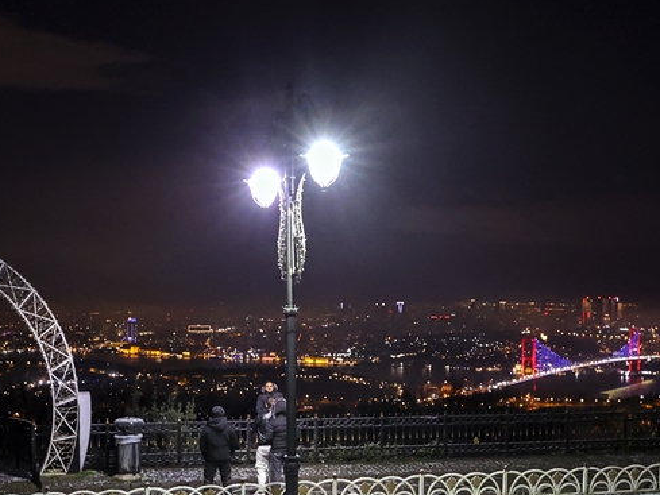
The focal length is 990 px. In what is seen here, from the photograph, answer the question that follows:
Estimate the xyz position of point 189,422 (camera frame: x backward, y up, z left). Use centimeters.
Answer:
(-2075, -375, 300)

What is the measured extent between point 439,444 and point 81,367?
143 ft

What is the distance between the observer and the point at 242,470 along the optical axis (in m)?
19.3

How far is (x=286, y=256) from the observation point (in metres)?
13.6

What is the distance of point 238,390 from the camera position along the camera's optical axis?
152ft

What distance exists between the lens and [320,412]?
25.6m

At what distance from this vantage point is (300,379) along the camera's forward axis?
78.7 meters

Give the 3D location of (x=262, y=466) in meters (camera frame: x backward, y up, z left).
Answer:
(-15.41, -3.48, 1.08)

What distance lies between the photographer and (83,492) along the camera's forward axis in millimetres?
13609

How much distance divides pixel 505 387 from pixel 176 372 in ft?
78.3

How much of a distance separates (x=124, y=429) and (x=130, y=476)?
3.07 feet

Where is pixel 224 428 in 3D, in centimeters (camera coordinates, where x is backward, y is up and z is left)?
(-1619, -302, 176)

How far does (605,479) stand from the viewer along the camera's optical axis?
1661cm

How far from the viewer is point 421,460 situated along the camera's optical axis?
2151 centimetres

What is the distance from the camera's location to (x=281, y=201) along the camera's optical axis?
1366 centimetres

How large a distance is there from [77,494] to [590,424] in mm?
15015
